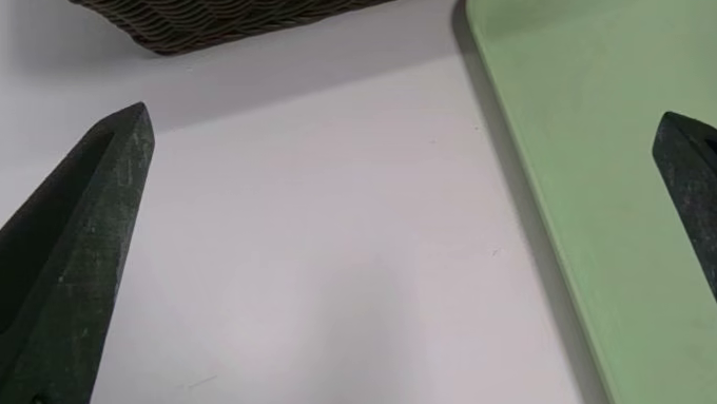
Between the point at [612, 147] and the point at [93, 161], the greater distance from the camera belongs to the point at [612, 147].
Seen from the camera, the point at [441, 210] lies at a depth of 30 cm.
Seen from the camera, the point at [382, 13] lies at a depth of 36 cm.
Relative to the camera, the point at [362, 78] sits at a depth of 34 cm.
